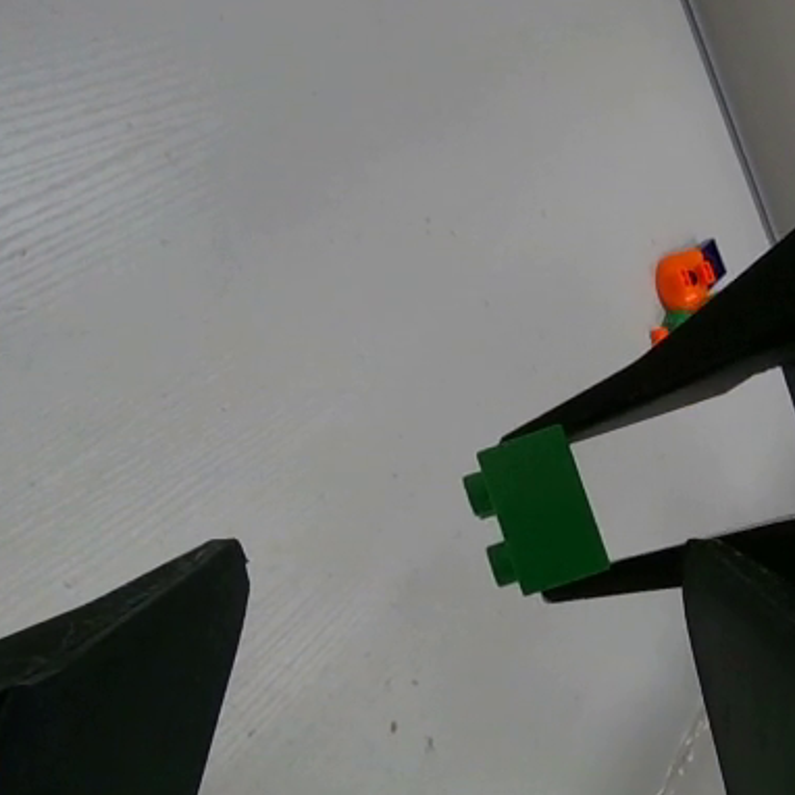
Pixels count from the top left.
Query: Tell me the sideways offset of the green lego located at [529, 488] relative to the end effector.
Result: Taken left-right from the claw, the green lego located at [529, 488] is located 1.4 centimetres to the right.
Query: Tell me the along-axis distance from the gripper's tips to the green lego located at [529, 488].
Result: To be level with the green lego located at [529, 488], the gripper must still advance 2.0 centimetres.
